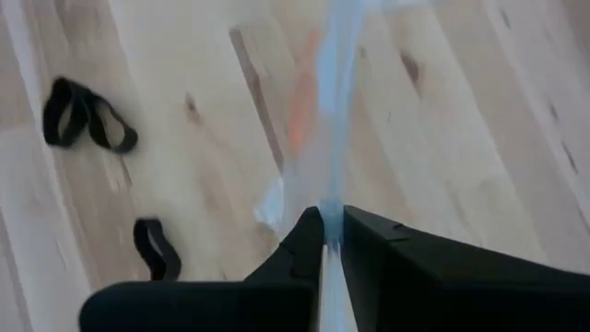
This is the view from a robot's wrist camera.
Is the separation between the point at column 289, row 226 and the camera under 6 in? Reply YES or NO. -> NO
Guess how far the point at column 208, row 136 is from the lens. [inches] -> about 9.6 in
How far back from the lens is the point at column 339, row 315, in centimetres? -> about 22.4 cm
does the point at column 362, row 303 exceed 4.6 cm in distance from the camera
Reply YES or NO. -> YES
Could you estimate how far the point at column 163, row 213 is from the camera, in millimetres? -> about 236 mm
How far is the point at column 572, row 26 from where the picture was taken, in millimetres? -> about 257 mm
